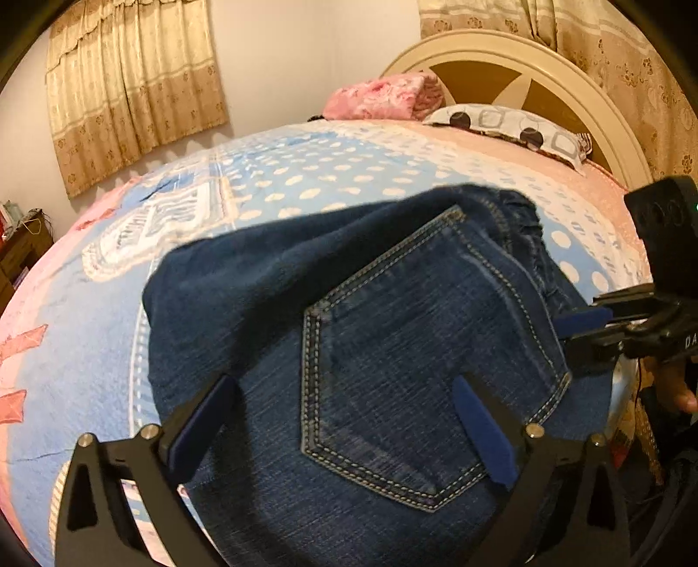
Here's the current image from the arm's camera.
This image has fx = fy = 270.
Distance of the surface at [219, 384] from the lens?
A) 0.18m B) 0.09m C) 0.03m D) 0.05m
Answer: B
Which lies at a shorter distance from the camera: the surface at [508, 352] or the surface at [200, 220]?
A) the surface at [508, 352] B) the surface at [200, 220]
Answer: A
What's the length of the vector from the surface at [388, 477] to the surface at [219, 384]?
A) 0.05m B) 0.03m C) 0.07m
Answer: C
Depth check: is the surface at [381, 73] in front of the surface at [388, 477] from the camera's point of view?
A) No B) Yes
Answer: A
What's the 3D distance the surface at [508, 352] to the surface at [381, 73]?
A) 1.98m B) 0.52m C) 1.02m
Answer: A
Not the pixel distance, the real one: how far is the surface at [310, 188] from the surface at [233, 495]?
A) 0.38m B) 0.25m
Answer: A
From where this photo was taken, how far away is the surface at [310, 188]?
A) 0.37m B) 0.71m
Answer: A
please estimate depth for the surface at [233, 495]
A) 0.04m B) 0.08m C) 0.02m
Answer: B
